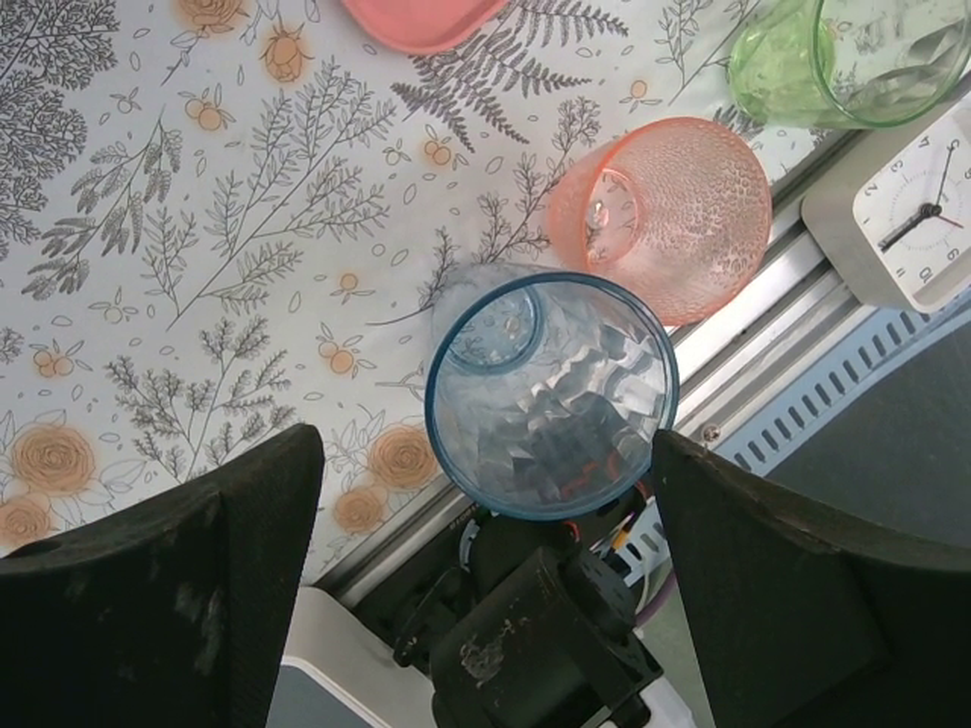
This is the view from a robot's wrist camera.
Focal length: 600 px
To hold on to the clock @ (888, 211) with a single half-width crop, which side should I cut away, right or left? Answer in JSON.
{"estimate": "left"}
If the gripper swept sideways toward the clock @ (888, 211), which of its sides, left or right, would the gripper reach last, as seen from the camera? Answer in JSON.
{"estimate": "right"}
